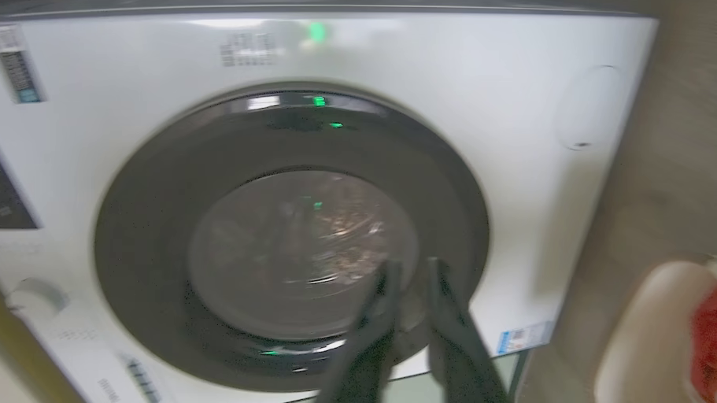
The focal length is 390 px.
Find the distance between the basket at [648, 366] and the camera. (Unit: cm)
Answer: 39.2 cm
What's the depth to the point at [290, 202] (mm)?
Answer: 489 mm
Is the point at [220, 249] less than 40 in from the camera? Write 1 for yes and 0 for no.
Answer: 1
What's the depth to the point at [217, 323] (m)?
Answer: 0.543 m
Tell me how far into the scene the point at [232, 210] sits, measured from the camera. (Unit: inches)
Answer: 18.8 in
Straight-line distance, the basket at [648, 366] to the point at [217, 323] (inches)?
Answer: 21.0 in
